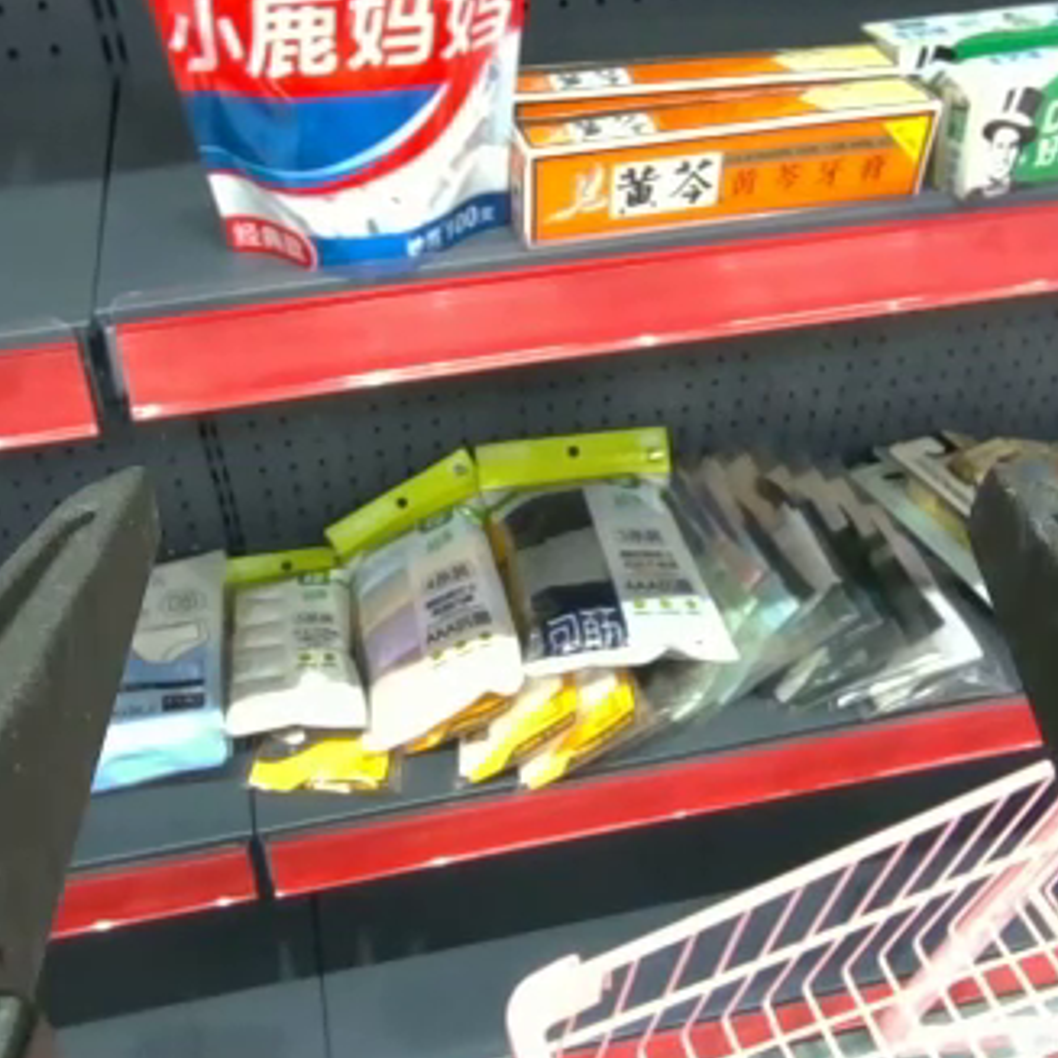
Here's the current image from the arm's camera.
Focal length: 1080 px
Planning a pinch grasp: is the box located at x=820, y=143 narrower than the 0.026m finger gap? nope
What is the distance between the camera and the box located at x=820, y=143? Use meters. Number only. 0.459
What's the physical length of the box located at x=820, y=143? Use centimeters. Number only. 18.9
